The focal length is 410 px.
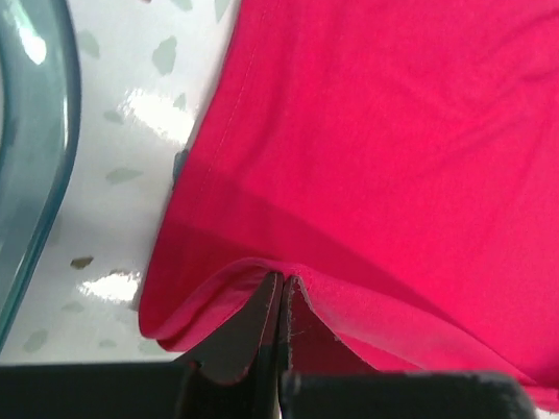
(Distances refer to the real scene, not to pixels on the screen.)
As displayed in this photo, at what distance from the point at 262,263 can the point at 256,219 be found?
2.4 centimetres

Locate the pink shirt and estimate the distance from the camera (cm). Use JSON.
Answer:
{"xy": [414, 139], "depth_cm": 25.8}

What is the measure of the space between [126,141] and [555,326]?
16.98 inches

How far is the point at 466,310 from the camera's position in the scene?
1.049ft

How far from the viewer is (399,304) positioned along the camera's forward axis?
0.923 ft

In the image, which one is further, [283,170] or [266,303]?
[283,170]

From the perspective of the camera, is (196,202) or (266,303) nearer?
(266,303)

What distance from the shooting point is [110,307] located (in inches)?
7.57

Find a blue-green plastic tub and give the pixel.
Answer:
(44,159)

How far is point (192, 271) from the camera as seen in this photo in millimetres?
206

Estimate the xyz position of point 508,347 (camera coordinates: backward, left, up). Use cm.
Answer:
(-36.1, -21.4, -12.9)

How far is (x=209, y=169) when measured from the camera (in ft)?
0.66

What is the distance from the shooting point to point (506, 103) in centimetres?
29.2

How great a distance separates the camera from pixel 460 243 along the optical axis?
0.30 m

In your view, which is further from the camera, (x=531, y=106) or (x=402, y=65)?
(x=531, y=106)

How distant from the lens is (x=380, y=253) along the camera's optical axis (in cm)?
26.4

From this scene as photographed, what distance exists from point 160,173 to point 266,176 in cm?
5.4

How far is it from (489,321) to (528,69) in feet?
0.68

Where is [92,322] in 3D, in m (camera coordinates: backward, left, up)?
(-0.190, 0.085, -0.052)
